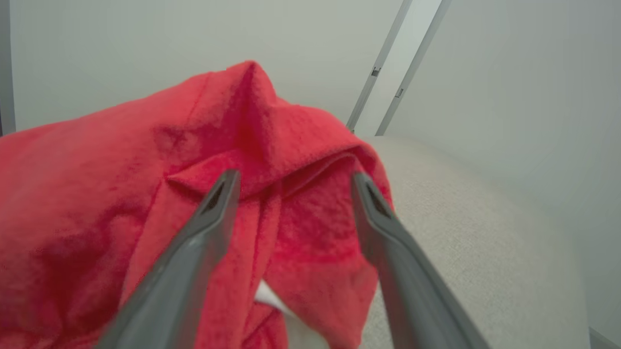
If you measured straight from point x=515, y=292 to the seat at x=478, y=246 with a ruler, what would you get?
roughly 7 centimeters
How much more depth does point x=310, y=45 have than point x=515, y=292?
roughly 48 centimeters
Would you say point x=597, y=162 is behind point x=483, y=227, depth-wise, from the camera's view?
yep
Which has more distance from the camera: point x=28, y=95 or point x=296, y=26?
point x=296, y=26
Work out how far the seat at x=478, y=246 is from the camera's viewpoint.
roughly 39 centimeters
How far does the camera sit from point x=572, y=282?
roughly 43 centimeters
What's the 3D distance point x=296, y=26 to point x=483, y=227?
roughly 64 centimeters
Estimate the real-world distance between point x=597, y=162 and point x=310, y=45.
roughly 75 centimeters
